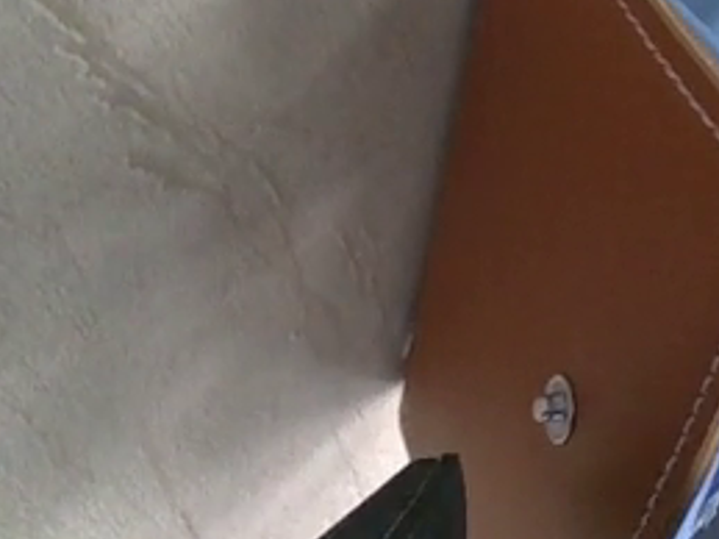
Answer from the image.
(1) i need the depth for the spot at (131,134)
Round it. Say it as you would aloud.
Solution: sixteen centimetres
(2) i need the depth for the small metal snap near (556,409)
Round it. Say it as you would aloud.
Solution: sixteen centimetres
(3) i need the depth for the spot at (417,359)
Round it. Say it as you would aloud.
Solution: twenty-one centimetres
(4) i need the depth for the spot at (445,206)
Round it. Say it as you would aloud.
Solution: twenty centimetres
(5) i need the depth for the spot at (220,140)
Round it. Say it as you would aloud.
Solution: sixteen centimetres
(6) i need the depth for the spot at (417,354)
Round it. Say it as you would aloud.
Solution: twenty-one centimetres
